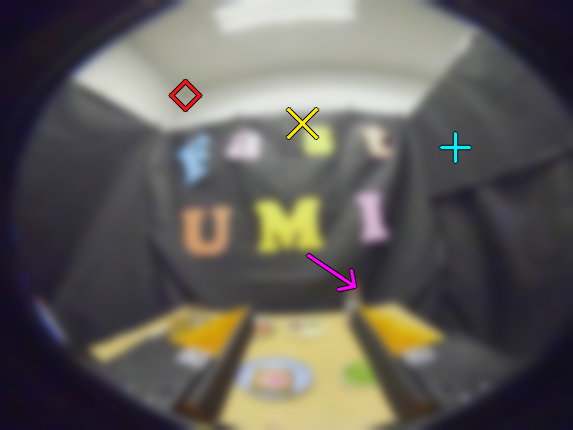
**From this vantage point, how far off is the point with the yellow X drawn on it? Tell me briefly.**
About 1210 mm from the camera.

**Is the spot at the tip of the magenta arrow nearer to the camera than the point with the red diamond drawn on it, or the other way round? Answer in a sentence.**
That's the spot at the tip of the magenta arrow.

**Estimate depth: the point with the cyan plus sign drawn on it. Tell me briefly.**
Somewhere near 719 mm.

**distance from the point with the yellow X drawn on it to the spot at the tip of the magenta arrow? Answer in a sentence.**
The distance is about 1168 mm.

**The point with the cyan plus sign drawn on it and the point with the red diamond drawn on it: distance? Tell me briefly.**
approx 2431 mm

